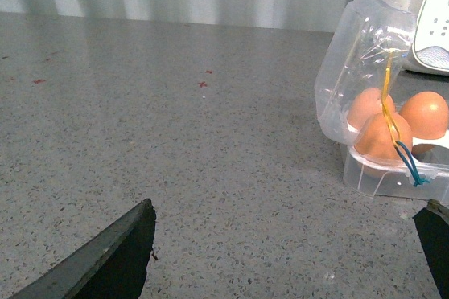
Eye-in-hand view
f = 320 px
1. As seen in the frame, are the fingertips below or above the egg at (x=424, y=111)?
below
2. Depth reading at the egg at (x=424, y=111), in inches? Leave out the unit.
10.8
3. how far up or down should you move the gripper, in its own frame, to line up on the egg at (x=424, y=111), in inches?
down 1.7
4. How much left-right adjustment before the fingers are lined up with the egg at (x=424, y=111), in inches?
right 5.3
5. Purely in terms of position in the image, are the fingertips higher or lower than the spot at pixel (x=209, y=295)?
higher
